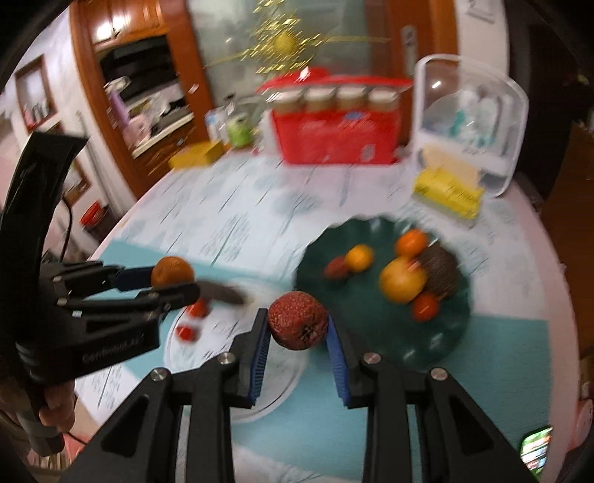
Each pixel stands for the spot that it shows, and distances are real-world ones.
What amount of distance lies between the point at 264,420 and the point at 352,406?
0.639 ft

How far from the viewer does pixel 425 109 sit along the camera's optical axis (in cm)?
33.2

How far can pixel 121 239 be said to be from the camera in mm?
466

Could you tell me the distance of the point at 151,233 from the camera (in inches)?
17.84

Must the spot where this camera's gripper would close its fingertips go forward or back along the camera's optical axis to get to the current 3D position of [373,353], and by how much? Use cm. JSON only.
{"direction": "back", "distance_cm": 4.9}

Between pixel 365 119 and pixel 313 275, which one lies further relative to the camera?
pixel 365 119

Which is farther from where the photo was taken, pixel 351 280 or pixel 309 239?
pixel 309 239

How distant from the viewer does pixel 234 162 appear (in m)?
0.61

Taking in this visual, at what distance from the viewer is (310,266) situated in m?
0.31

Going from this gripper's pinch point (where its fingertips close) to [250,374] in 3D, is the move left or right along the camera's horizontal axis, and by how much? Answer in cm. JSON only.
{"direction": "left", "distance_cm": 1.8}

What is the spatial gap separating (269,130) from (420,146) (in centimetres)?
39.4

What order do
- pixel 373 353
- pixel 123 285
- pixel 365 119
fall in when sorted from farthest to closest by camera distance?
pixel 365 119
pixel 123 285
pixel 373 353

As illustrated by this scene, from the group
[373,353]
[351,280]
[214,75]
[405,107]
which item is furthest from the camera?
[214,75]

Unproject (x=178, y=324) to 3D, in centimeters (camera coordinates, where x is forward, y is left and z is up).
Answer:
(29.3, 17.7, -10.2)

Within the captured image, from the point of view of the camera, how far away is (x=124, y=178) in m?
1.05

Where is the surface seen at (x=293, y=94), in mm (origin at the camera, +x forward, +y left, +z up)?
(386, 10, 334)

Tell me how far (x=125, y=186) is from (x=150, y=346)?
160.7 cm

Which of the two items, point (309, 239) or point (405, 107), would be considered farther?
point (405, 107)

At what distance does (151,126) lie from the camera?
1172 millimetres

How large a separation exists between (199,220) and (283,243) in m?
0.21

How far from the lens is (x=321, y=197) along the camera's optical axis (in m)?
0.43

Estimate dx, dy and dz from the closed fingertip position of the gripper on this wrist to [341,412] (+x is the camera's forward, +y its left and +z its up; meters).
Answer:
(0.067, -0.045, -0.130)

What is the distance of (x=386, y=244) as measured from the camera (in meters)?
0.33

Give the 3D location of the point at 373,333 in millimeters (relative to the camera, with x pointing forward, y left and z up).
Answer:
(244, -88, -91)

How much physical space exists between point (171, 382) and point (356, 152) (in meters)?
0.53

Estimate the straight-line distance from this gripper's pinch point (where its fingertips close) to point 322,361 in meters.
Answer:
0.14

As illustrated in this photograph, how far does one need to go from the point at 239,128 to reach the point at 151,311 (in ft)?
2.11
